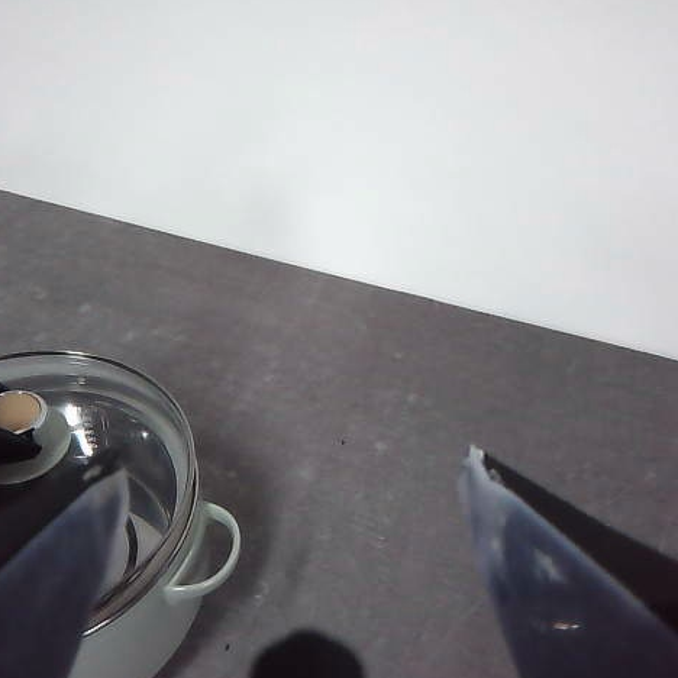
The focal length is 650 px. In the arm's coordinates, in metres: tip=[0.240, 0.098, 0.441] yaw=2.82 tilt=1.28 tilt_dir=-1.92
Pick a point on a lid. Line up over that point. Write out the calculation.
Lid: at (119, 420)
Where the gripper would land: below the picture
Offset right in the picture ≈ -0.113 m
Offset up in the picture ≈ 0.288 m
Picture right, in the arm's axes = (cos(yaw), sin(yaw)) = (cos(2.82), sin(2.82)) = (-0.949, 0.316)
Picture up, in the arm's axes = (-sin(yaw), cos(yaw)) = (-0.316, -0.949)
Move = offset right × picture right + offset up × picture up = -0.113 × (-0.949, 0.316) + 0.288 × (-0.316, -0.949) = (0.016, -0.309) m
Goal = tip + move = (0.240, 0.098) + (0.016, -0.309) = (0.256, -0.211) m
Length of the move = √(0.016² + (-0.309)²) = 0.309 m
Lined up already (within 0.02 m)? 0.309 ≥ 0.02, so no
